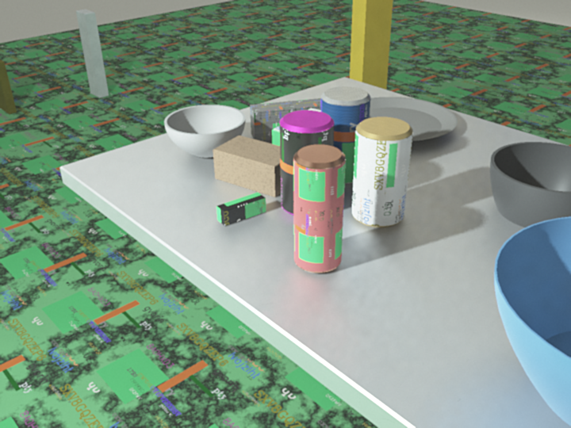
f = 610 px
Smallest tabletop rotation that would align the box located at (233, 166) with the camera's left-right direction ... 34°
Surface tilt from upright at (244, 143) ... 90°
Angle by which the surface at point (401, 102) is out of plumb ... 63°
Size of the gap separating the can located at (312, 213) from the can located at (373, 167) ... 7 centimetres
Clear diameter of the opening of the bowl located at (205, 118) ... 12 centimetres
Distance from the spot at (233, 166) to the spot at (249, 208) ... 10 centimetres
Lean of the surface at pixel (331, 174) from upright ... 0°
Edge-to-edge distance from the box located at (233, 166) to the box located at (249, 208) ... 3 centimetres
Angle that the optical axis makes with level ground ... 30°
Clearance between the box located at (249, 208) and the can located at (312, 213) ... 10 centimetres
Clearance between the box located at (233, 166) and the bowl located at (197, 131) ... 1 centimetre
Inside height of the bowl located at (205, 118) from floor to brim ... 5 centimetres
